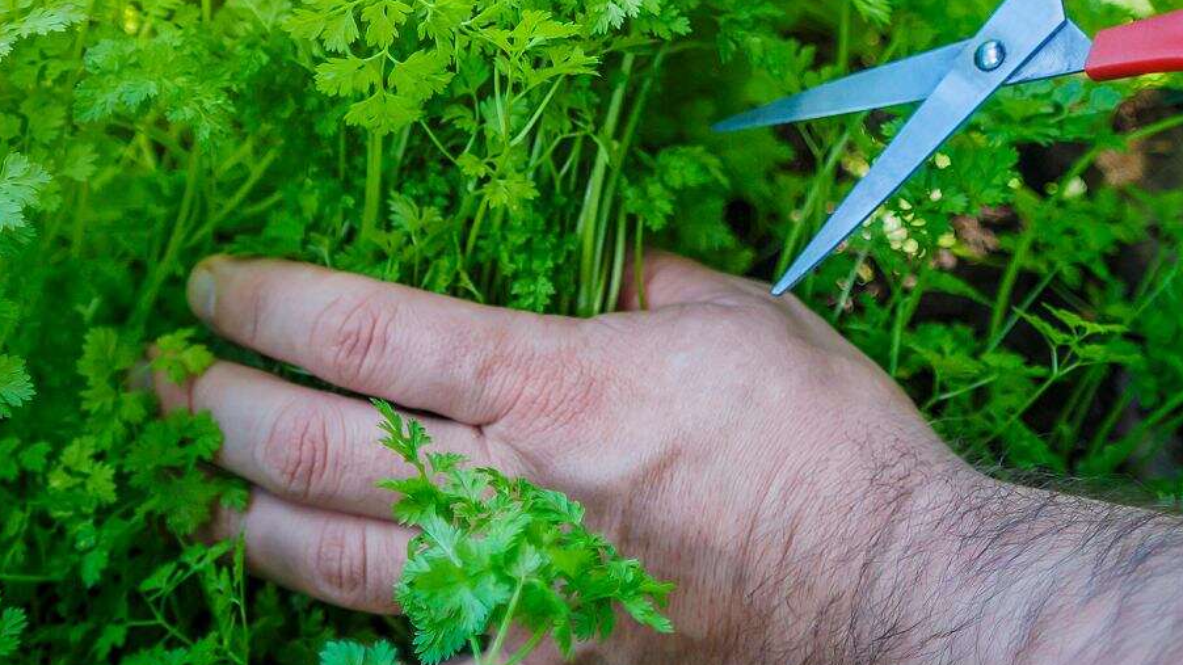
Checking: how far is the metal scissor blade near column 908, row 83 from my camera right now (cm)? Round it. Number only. 31
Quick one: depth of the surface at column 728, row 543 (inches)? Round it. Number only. 12
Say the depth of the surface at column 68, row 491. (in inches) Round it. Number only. 12
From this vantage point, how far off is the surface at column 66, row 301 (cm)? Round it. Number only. 33
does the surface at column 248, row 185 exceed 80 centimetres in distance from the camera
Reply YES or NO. NO.
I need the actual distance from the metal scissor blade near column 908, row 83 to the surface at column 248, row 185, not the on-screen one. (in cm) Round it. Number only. 15
